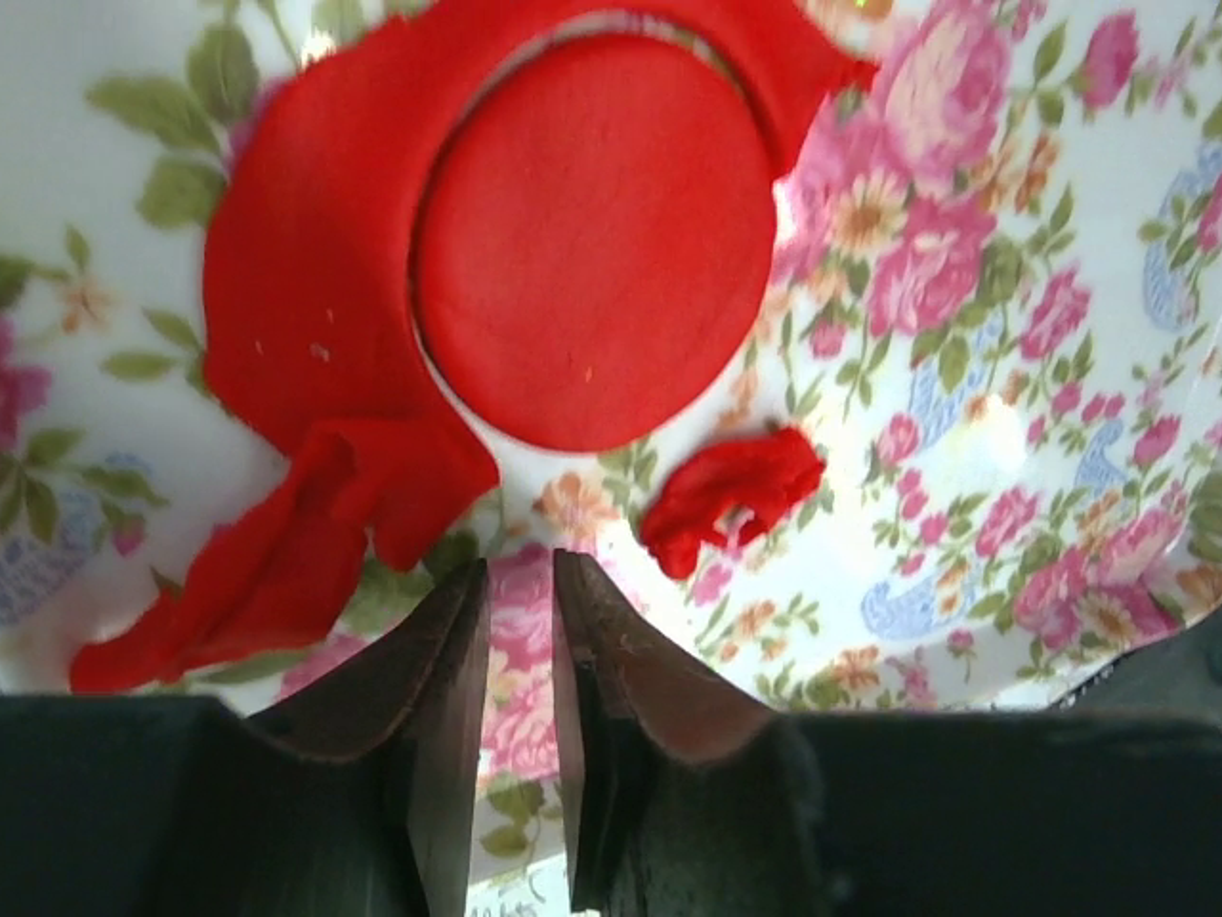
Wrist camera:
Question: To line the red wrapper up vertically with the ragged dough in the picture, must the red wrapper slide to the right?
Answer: No.

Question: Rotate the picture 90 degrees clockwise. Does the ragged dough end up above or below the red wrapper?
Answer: Above.

